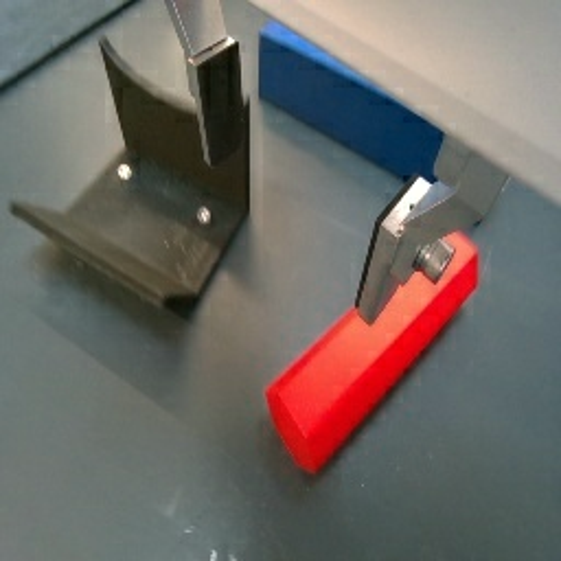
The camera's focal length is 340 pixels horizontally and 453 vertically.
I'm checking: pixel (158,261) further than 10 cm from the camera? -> yes
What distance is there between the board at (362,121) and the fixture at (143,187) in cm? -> 19.0 cm
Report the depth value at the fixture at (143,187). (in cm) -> 27.3 cm
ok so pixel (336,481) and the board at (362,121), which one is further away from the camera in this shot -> the board at (362,121)
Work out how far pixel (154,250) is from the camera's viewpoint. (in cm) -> 24.4 cm
